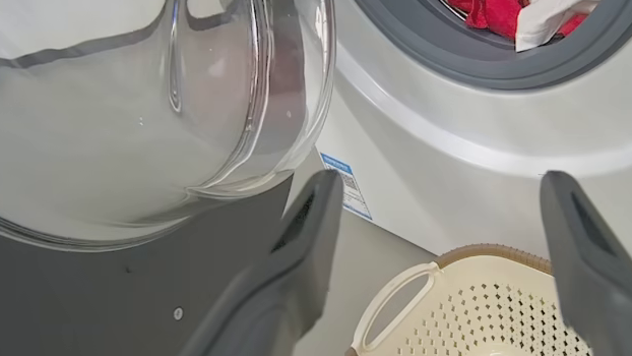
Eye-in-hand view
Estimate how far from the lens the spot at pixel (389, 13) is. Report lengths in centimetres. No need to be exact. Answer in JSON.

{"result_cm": 47}

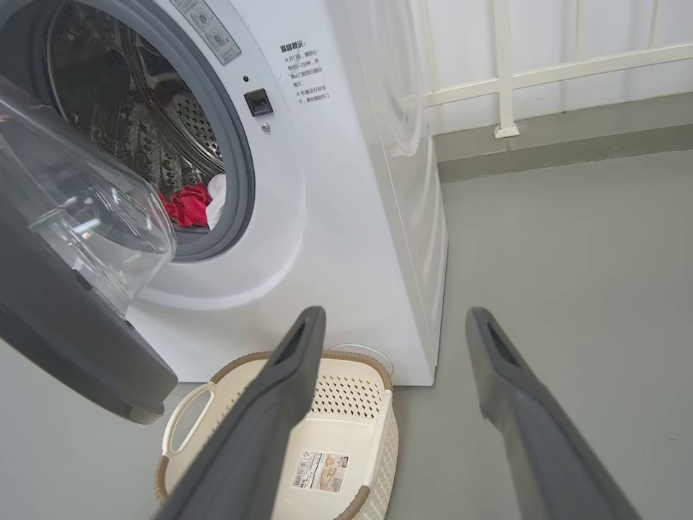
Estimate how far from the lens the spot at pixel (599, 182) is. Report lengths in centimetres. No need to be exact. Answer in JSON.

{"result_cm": 84}

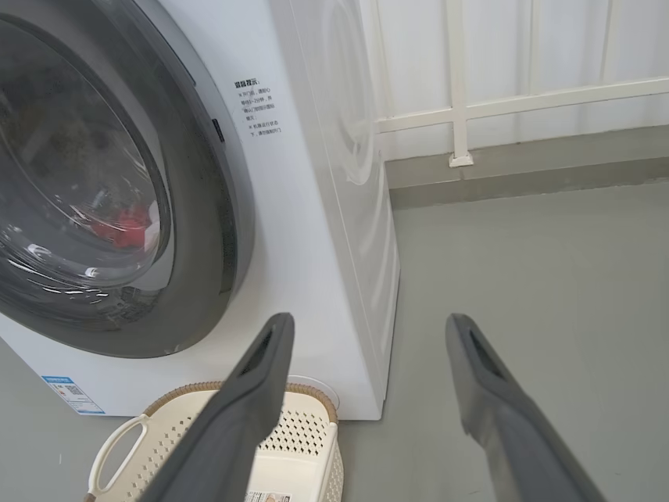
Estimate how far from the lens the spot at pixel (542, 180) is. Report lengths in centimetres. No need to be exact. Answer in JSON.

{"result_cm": 103}

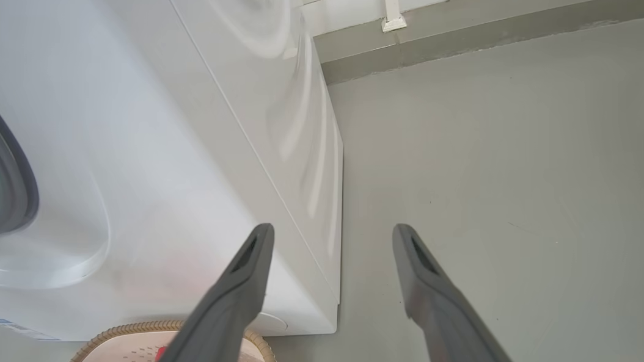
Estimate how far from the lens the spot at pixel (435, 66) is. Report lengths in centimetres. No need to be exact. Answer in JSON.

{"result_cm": 83}

